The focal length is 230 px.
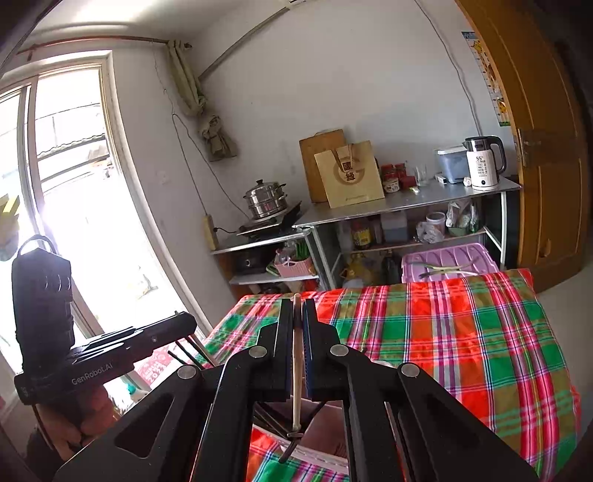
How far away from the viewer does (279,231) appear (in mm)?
1274

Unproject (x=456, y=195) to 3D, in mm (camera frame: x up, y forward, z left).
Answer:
(244, 827, -737)

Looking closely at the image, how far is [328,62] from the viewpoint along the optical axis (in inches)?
43.22

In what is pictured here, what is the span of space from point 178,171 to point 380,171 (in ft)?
4.167

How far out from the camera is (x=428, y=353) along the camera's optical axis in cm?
29.7

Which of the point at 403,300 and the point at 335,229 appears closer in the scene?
the point at 403,300

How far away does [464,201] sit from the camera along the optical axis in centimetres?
101.9

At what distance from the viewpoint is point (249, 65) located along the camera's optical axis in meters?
1.249

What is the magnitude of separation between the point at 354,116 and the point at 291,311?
145.3cm

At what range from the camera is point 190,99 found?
1.233 metres

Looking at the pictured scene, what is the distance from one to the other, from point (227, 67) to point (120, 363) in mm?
1936

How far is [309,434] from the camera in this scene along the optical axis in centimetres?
17.3

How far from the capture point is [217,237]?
1.534 meters

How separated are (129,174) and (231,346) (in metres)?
1.226

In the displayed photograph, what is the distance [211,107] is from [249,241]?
1.144 metres

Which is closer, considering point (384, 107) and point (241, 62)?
point (384, 107)

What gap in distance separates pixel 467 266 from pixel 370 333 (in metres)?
0.929

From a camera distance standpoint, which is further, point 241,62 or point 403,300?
point 241,62

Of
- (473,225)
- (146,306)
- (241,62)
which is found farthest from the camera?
(146,306)

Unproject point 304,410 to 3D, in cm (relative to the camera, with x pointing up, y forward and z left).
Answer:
(-17.4, 20.1, -1.0)

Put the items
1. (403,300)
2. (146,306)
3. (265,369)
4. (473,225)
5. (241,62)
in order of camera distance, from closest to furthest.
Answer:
(265,369), (403,300), (473,225), (241,62), (146,306)

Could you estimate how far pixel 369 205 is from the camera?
1.101 meters

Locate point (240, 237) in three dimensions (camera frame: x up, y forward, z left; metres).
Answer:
(0.079, 1.509, 0.367)
